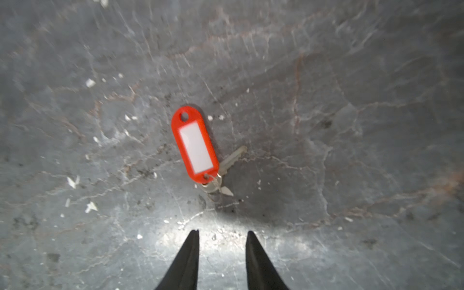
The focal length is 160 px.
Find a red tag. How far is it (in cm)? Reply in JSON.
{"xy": [187, 124], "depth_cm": 10.6}
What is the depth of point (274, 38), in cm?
9.4
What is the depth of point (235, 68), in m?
0.100
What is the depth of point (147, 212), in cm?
12.1
